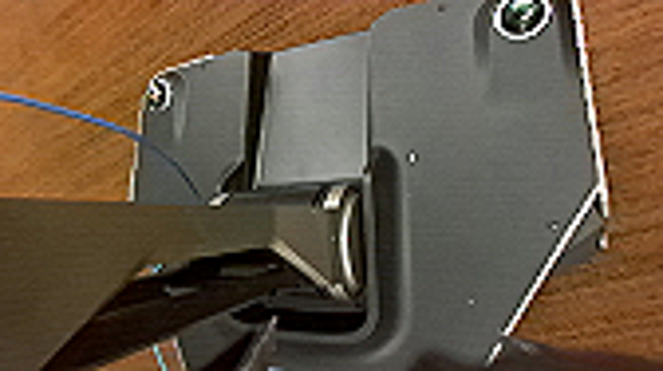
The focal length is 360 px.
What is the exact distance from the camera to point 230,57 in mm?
554

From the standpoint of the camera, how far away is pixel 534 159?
1.169ft

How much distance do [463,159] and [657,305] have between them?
34.1 centimetres

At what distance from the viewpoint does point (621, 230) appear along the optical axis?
1.740 feet

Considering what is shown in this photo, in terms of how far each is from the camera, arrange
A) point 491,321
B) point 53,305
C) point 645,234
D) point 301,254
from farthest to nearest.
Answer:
point 645,234
point 491,321
point 301,254
point 53,305

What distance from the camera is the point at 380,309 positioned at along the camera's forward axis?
374mm

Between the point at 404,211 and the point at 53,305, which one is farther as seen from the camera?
the point at 404,211

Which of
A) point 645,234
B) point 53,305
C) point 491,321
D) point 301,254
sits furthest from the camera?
point 645,234

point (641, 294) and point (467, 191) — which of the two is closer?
point (467, 191)

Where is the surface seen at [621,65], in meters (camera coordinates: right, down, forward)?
(0.436, -0.181, 0.533)

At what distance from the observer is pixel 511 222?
354mm

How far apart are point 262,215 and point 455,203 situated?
8.47 inches

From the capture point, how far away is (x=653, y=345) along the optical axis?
0.52m

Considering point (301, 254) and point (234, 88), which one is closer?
point (301, 254)

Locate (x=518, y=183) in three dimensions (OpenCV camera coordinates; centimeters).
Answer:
(18.9, -0.2, 35.8)

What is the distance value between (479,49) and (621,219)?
362 mm

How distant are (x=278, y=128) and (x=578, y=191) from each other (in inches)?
15.20

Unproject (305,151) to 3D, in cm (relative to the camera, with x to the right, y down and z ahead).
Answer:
(-3.6, -4.8, 51.3)

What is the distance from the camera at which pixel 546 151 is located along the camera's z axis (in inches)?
13.90

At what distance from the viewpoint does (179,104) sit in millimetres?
580

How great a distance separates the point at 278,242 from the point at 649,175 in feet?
1.82

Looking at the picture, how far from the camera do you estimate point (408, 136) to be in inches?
16.11

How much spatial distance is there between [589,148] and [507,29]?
0.490 feet
